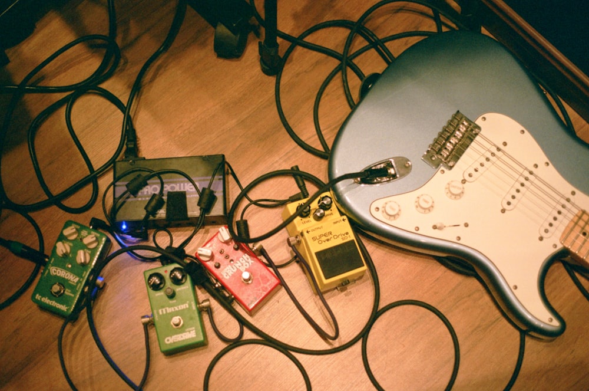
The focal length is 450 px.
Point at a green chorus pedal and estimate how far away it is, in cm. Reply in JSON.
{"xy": [70, 268], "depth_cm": 58.9}
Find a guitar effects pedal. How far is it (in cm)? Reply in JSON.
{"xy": [326, 242], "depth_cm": 57.2}
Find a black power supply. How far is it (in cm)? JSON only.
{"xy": [170, 193], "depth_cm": 60.7}
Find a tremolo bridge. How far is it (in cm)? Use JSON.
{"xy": [451, 141], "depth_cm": 60.9}
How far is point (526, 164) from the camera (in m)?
0.61
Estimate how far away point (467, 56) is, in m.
0.64
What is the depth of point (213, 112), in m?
0.69
